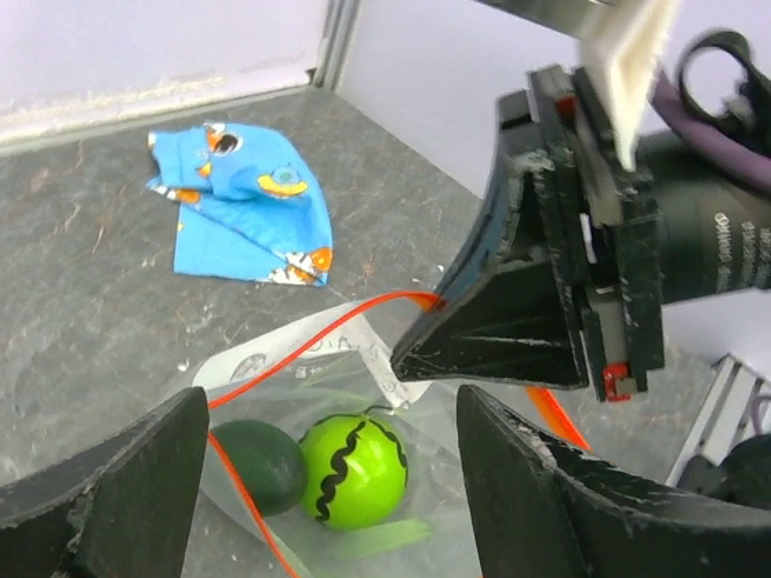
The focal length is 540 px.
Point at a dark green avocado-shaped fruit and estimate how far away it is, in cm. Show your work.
Location: (266, 458)
Edges: (244, 419), (294, 505)
Apparent size = sqrt((294 - 244)^2 + (505 - 419)^2) = 99 px
Physical size: about 6.1 cm
Depth = focal length * physical size / apparent size = 540 * 6.1 / 99 = 33.3 cm
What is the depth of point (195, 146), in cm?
62.6
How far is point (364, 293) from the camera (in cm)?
58.0
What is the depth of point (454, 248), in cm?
67.7
